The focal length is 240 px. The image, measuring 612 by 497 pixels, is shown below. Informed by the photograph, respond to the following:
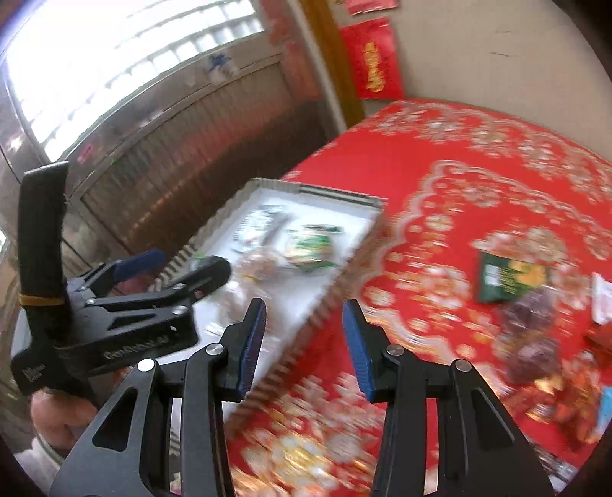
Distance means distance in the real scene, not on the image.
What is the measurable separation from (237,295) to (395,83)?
657 millimetres

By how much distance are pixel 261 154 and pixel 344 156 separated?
11.42 inches

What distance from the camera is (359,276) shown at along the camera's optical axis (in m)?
0.227

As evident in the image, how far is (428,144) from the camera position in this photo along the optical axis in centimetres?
33.3

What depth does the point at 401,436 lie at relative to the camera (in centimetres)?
4.0

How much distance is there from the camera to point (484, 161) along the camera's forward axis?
0.264m

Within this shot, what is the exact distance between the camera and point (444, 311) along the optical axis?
17.3 centimetres

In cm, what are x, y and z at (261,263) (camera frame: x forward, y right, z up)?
(23.5, -4.2, -1.4)

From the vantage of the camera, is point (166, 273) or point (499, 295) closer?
point (499, 295)

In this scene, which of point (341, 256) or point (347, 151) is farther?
point (347, 151)

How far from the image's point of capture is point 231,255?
310 mm

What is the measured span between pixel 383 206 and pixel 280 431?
231 mm

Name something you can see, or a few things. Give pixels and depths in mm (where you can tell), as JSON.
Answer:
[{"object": "white tray", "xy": [344, 199], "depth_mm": 268}, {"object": "dark green packet", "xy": [509, 279]}]

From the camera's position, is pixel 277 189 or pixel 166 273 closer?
pixel 166 273

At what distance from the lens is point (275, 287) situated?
249 mm

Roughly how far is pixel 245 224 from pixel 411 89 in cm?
59.2

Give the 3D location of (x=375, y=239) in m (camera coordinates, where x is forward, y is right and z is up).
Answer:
(0.234, 0.073, 0.011)

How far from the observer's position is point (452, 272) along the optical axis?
0.192 meters
